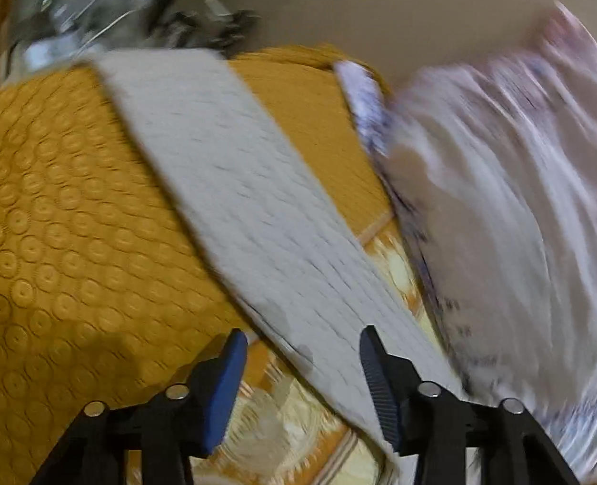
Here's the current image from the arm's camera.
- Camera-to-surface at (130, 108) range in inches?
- 4.1 inches.
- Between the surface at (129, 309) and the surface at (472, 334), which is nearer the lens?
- The surface at (129, 309).
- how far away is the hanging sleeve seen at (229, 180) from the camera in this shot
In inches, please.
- 5.3 inches.
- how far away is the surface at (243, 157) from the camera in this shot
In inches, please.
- 5.7 inches.
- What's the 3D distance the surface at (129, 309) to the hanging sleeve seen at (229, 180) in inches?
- 2.9 inches.
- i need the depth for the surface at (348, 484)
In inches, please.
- 5.6 inches.
